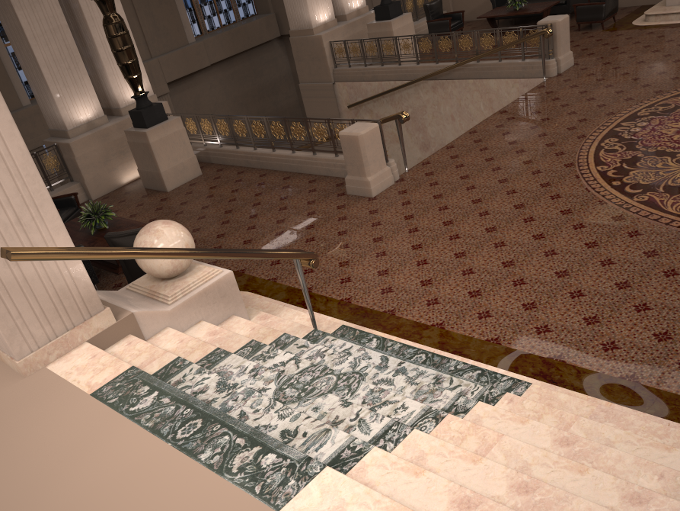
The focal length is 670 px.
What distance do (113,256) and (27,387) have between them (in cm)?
112

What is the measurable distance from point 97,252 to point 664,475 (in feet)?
11.1

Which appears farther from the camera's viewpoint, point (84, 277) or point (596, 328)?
point (596, 328)

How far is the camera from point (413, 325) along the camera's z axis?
5.79m

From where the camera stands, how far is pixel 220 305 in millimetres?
5611

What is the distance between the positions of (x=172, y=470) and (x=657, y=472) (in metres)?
2.45

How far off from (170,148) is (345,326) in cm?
600

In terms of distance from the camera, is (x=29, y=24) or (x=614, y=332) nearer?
(x=614, y=332)

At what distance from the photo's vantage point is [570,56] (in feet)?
38.1

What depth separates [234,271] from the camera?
297 inches

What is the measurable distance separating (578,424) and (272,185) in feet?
21.9

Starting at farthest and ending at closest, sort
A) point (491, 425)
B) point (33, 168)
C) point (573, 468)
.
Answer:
point (33, 168), point (491, 425), point (573, 468)

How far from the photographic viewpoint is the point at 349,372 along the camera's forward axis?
461 cm

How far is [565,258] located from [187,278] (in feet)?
11.1

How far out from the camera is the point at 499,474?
10.4ft

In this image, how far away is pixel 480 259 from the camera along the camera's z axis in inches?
258

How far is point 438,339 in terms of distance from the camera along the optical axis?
552cm

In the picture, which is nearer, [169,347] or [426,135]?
[169,347]

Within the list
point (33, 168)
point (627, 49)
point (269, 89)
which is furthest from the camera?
point (269, 89)

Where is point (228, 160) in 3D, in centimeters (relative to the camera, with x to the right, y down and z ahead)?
(-182, -153, 1115)

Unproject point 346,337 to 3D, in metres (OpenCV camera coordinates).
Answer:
(0.06, 0.68, 5.57)

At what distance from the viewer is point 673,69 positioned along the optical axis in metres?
10.3

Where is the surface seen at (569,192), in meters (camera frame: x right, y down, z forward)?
(2.48, -0.67, 7.42)
